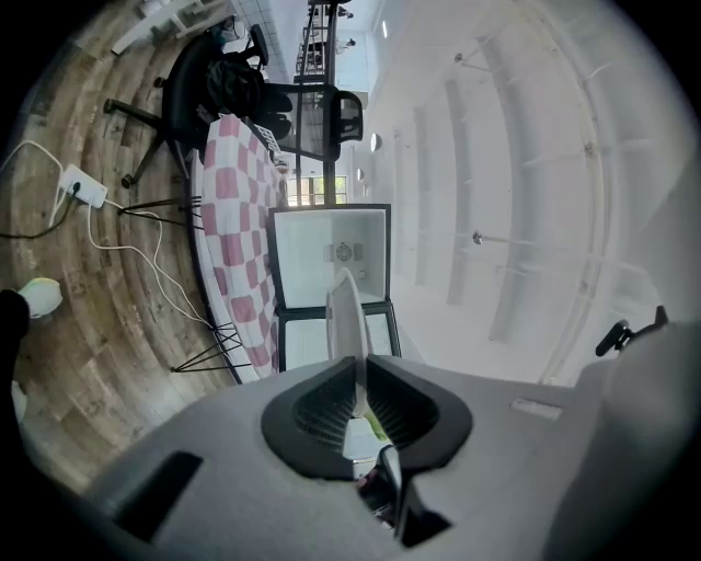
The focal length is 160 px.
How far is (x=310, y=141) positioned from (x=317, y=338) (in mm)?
982

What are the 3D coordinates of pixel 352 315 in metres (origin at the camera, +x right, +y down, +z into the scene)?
(-0.002, 0.029, 0.123)

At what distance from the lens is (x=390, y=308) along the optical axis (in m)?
0.670

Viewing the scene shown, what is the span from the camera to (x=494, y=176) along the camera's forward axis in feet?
7.078

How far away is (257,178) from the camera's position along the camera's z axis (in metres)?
0.486

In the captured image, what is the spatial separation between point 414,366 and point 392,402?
0.022m

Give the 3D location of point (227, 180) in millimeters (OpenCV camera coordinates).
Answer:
(-340, -259, 339)

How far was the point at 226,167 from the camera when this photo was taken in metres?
0.327

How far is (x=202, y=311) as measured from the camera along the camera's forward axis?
958 millimetres

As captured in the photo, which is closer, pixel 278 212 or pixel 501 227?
pixel 278 212

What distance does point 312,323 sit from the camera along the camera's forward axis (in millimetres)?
608

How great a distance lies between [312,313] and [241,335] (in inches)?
10.41

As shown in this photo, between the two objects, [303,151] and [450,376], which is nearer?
[450,376]

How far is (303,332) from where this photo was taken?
0.592m

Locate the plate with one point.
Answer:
[348,319]

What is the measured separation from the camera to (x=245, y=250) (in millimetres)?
438

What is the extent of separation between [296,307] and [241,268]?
305mm

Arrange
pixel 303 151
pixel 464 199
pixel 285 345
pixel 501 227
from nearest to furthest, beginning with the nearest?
pixel 285 345 < pixel 303 151 < pixel 501 227 < pixel 464 199
